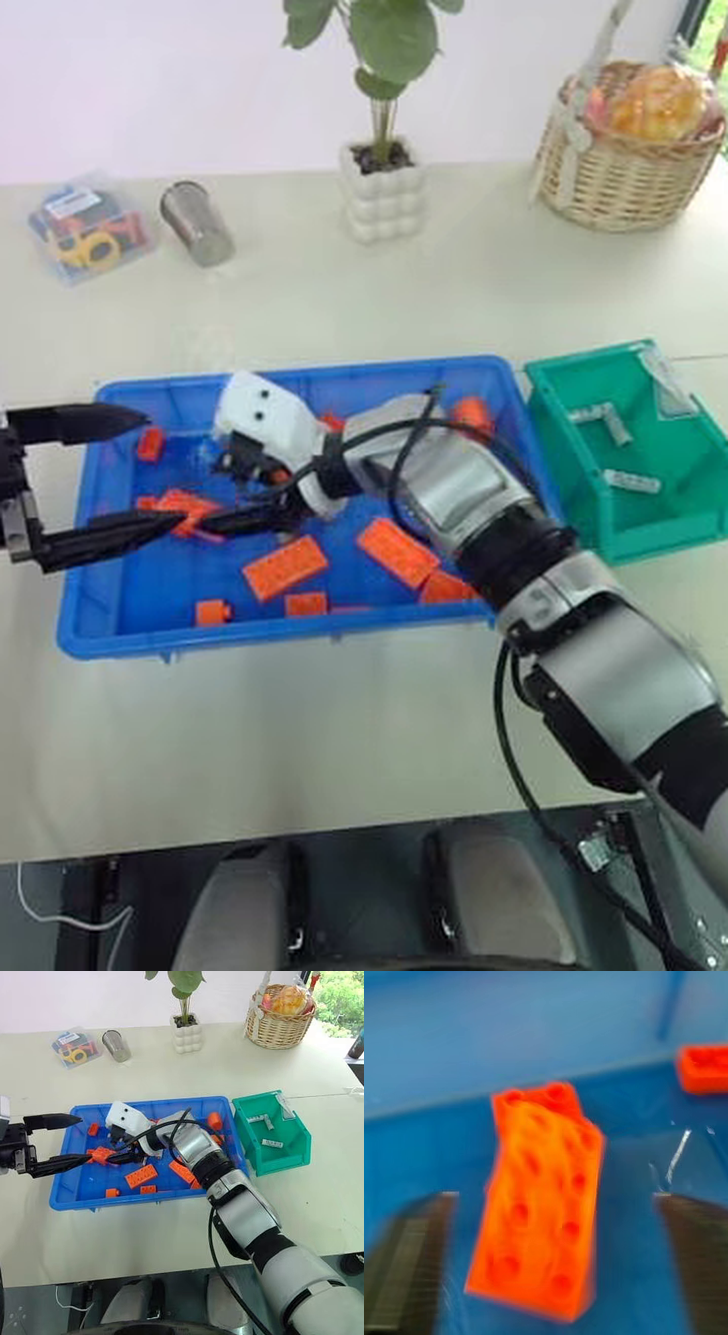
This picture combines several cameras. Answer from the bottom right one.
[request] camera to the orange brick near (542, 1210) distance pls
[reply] The camera is 13 centimeters from the orange brick near (542, 1210).
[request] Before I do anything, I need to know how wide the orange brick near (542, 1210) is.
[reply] Approximately 3 centimeters.
